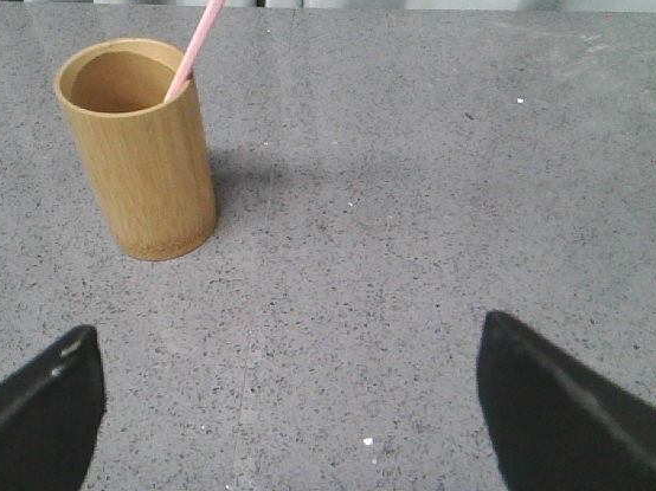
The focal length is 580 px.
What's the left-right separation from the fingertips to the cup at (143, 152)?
left 8.6 centimeters

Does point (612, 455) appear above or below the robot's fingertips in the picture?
below

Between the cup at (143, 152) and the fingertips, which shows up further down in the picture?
the fingertips

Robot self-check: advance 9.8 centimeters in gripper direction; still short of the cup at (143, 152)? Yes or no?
yes

